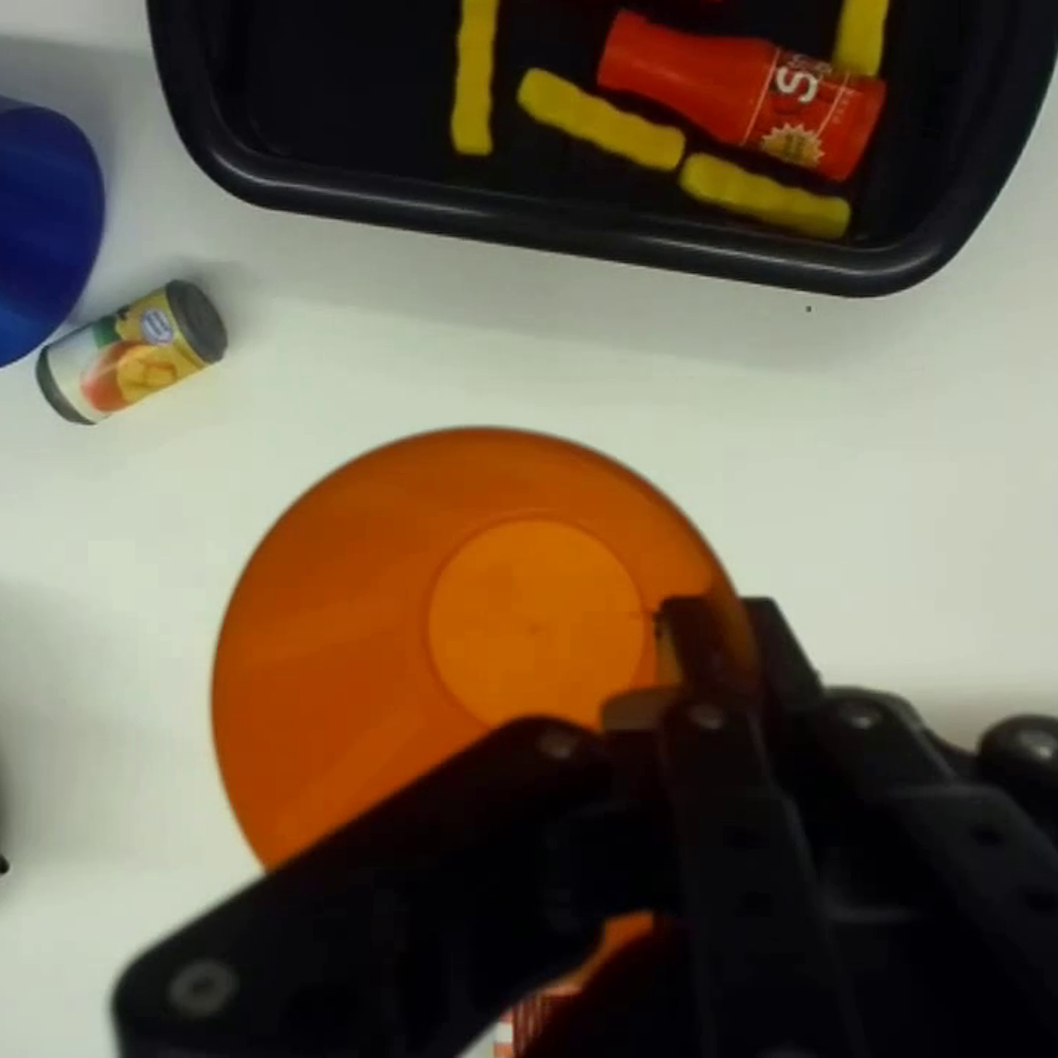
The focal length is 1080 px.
How distant is the small can near (155, 343) from the black tray near (306, 78)?

~9.4 cm.

